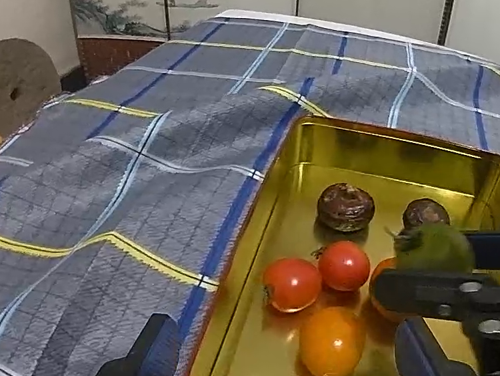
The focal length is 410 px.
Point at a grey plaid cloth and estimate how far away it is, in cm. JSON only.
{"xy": [115, 224], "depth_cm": 26.0}
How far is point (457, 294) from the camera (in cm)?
13.9
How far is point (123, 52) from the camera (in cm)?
151.0
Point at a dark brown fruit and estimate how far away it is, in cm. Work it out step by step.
Pixel: (344, 206)
Opposite edges: (320, 195), (370, 220)
Apparent size = √((370 - 320)² + (220 - 195)²) = 56 px
Real size ≈ 3.9 cm
Distance from the camera = focal length · real size / apparent size = 410 · 3.9 / 56 = 28.6 cm
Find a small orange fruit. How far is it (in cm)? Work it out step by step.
Pixel: (333, 335)
Opposite edges: (299, 344), (364, 344)
Apparent size = 364 - 299 = 65 px
Real size ≈ 3.3 cm
Distance from the camera = focal length · real size / apparent size = 410 · 3.3 / 65 = 20.8 cm
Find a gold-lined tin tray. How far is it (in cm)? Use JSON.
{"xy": [248, 374], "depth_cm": 20.9}
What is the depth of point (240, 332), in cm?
22.8
